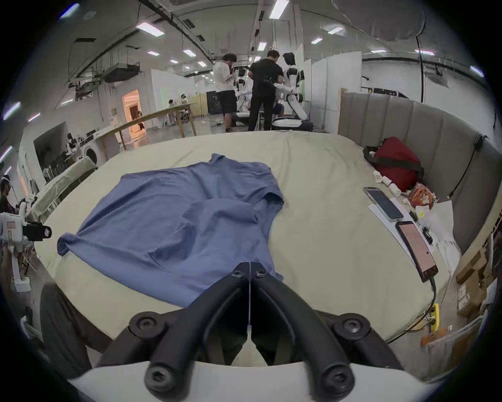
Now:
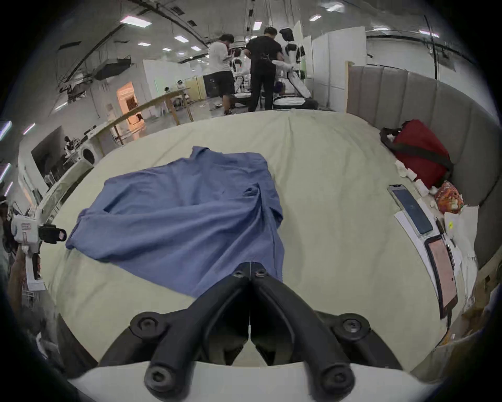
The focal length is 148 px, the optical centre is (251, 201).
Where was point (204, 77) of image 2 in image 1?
[207, 93]
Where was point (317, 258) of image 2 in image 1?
[309, 228]
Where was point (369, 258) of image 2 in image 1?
[347, 231]
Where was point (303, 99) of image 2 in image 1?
[299, 121]
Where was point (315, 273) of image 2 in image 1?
[308, 237]
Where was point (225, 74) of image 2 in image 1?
[228, 93]
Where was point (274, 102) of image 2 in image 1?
[273, 123]
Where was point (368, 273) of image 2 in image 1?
[347, 240]
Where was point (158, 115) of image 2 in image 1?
[160, 127]
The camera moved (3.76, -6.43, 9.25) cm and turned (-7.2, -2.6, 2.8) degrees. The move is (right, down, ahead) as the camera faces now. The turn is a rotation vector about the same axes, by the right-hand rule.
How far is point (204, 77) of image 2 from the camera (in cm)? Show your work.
Match in image 1: (207, 93)
Lens distortion: too large to triangulate
Depth by eye ≈ 516.9 cm
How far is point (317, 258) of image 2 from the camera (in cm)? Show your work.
Match in image 1: (309, 228)
Lens distortion: too large to triangulate
Depth by eye ≈ 17.9 cm
